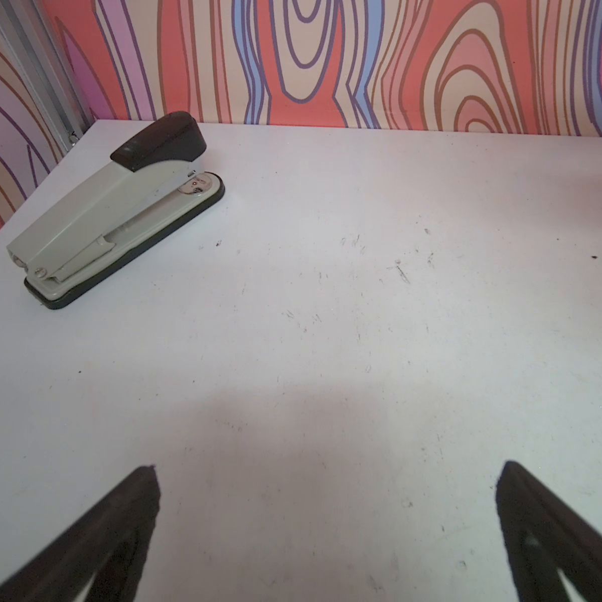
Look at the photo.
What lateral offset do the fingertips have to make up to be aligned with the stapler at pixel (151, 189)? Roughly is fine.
Estimate: 0.12m left.

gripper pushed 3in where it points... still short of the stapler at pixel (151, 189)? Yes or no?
yes

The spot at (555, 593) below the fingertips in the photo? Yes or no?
Yes.

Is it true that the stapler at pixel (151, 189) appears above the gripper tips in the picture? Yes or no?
Yes.

